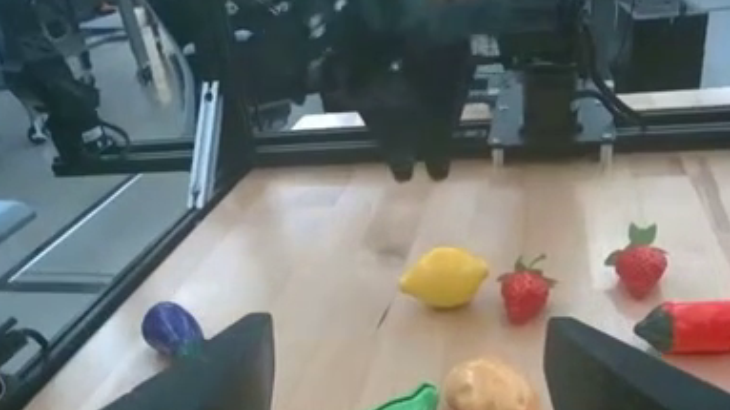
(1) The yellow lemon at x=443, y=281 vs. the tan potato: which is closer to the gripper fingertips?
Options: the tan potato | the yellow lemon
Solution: the tan potato
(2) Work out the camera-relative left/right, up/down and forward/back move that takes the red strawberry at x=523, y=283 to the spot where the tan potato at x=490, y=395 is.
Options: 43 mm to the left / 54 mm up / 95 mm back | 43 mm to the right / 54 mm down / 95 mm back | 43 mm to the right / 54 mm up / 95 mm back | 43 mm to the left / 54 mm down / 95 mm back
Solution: 43 mm to the left / 54 mm down / 95 mm back
